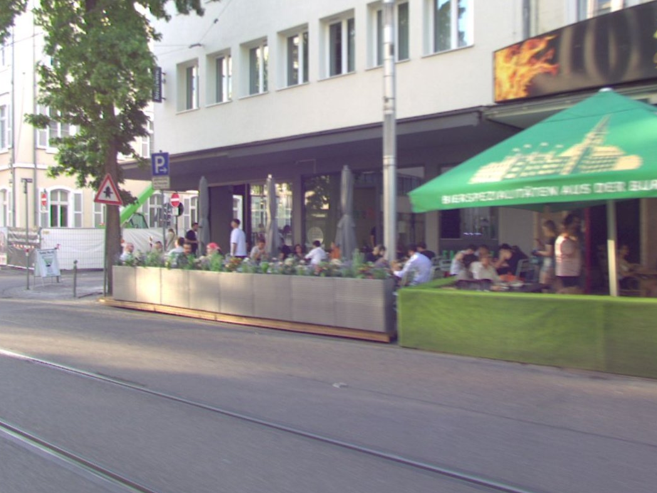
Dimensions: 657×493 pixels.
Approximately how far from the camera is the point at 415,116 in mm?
14887

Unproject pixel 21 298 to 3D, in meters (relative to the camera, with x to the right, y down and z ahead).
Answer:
(-8.50, 1.39, 17.11)

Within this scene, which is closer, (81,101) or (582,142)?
(582,142)

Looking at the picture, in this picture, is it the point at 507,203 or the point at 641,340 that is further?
the point at 507,203

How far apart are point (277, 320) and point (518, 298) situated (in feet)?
14.1

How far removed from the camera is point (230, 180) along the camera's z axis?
64.3 feet

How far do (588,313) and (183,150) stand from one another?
53.4 ft

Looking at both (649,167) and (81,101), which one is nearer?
(649,167)

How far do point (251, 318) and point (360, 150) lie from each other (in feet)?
19.2

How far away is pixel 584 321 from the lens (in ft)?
23.9

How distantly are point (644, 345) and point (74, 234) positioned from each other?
25.2m

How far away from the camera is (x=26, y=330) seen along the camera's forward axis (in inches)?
422

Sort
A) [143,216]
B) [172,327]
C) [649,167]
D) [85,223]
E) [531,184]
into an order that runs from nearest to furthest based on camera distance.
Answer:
[649,167] < [531,184] < [172,327] < [85,223] < [143,216]

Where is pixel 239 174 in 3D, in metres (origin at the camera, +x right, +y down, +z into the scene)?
(-2.75, -2.17, 19.27)

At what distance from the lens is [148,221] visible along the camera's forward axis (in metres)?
35.0

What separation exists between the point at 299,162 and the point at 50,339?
30.5ft

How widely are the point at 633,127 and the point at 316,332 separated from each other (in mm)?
5351

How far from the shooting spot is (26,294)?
18.1 m

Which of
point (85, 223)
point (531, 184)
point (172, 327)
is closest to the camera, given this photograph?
point (531, 184)

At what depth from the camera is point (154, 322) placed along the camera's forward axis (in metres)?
12.2

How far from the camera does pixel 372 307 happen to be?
30.4 ft

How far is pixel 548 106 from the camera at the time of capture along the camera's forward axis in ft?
34.8

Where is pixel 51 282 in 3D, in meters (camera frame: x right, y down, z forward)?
(-8.99, 1.14, 20.06)
